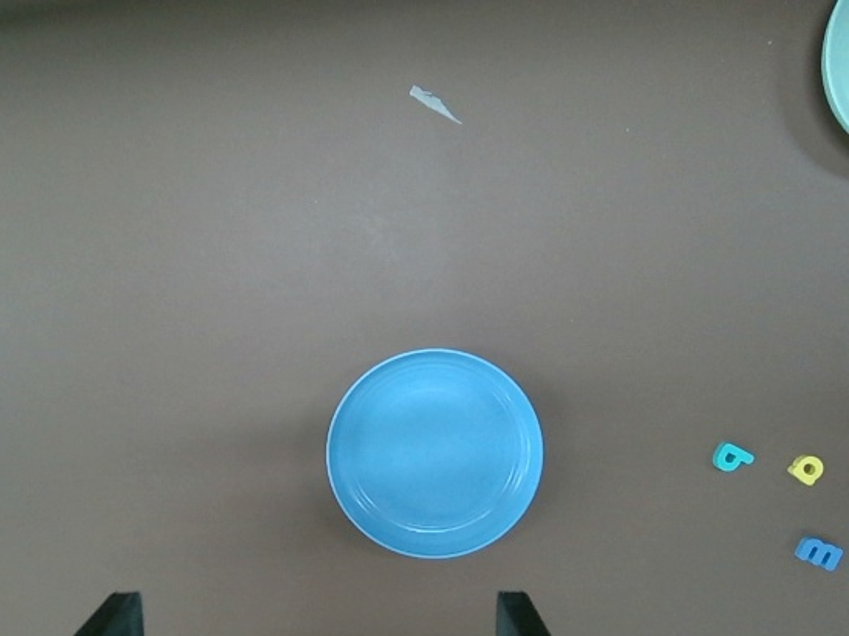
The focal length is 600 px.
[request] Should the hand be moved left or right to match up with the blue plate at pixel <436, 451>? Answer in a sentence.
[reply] For alignment with the blue plate at pixel <436, 451>, the direction of travel is right.
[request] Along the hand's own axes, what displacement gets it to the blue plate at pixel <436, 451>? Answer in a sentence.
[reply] The TCP reaches the blue plate at pixel <436, 451> after a tool-frame translation of 83 mm right, 42 mm down and 402 mm forward.
